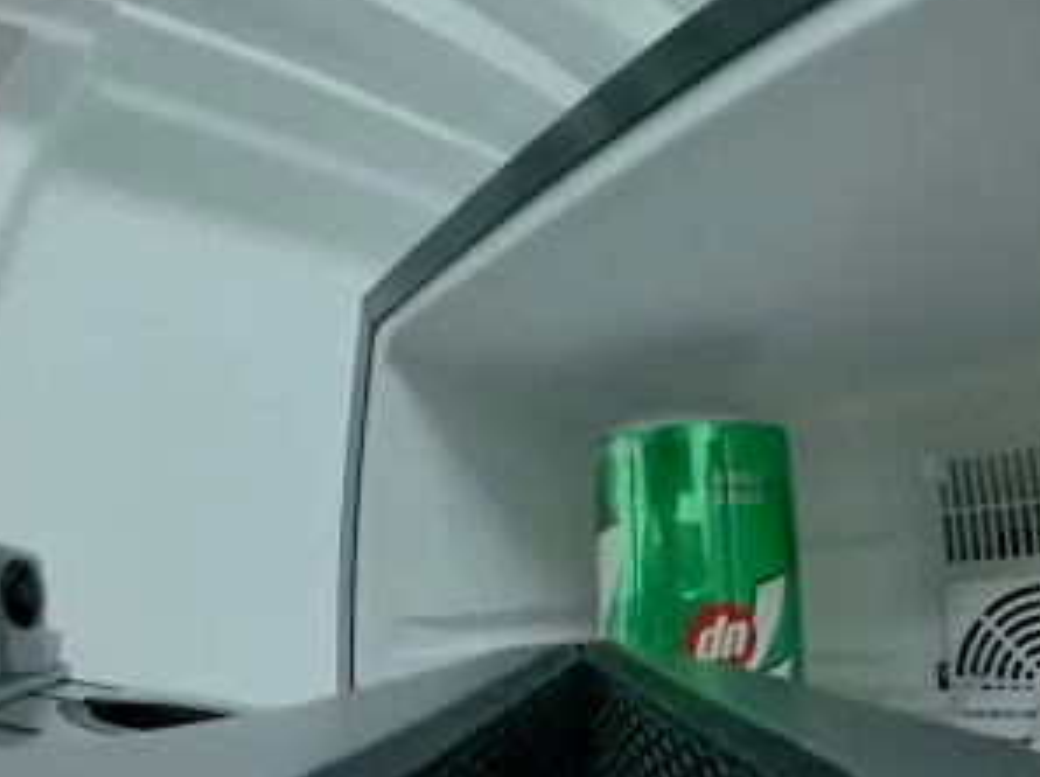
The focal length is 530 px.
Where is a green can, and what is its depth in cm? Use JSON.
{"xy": [695, 502], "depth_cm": 14.5}
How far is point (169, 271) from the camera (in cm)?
63.6
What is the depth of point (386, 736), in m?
0.063
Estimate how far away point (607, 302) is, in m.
0.159
